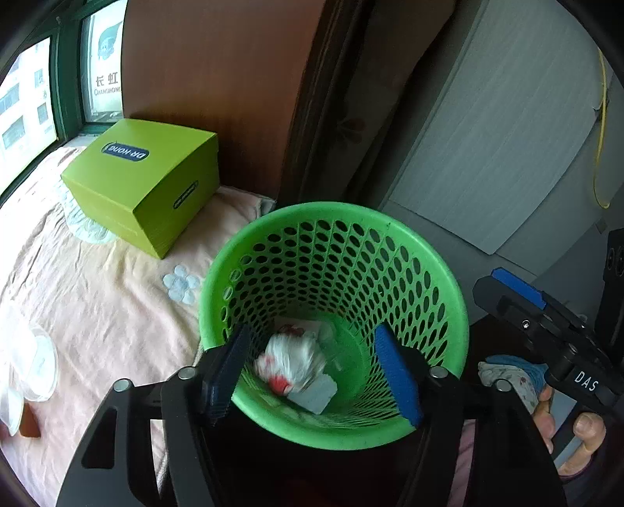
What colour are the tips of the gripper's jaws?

Blue and black

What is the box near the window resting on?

A pale pink cloth

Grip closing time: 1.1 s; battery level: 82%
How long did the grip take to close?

1.1 s

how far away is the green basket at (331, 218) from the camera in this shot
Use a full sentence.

The image puts the green basket at (331, 218) at a depth of 305 millimetres.

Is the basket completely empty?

No, there is some crumpled white and red material inside it.

